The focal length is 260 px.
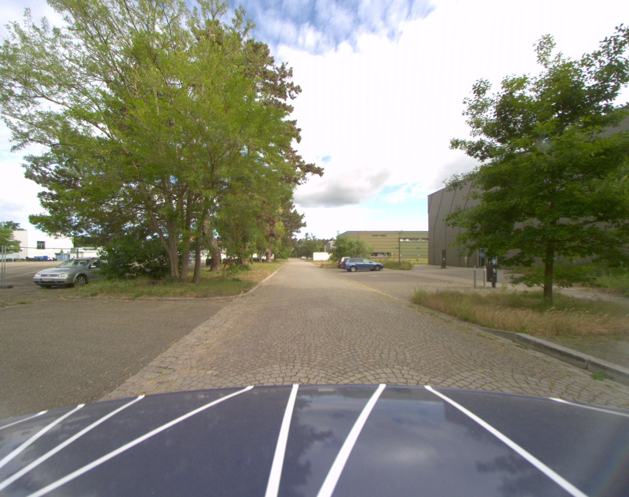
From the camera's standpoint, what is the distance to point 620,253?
7037 millimetres

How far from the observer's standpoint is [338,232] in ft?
129

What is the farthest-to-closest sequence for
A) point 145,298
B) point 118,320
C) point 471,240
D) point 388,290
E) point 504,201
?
point 388,290
point 145,298
point 471,240
point 504,201
point 118,320

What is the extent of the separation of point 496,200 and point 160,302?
11002 millimetres

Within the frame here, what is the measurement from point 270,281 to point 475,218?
13.2m

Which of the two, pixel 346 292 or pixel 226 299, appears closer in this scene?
pixel 226 299

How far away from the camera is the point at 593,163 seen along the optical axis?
6.65m

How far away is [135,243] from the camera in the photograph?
39.5ft

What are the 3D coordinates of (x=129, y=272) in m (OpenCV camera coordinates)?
(-8.32, 1.09, 10.89)

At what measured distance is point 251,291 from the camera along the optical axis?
39.2ft

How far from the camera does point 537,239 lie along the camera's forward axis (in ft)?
21.2

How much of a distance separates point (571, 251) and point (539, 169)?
2.45m

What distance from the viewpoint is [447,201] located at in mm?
33641

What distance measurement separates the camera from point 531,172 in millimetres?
6280

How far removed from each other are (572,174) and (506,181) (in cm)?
150

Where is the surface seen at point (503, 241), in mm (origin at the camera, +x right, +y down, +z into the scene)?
(5315, -176, 7752)

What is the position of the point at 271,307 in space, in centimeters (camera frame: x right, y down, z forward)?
(-147, 200, 849)

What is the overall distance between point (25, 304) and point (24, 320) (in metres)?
2.88

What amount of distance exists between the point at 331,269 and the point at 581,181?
28.6 meters

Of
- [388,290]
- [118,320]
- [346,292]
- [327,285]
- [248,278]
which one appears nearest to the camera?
[118,320]

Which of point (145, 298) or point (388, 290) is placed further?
point (388, 290)

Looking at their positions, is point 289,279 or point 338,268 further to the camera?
point 338,268

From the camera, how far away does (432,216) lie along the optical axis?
37.1 m
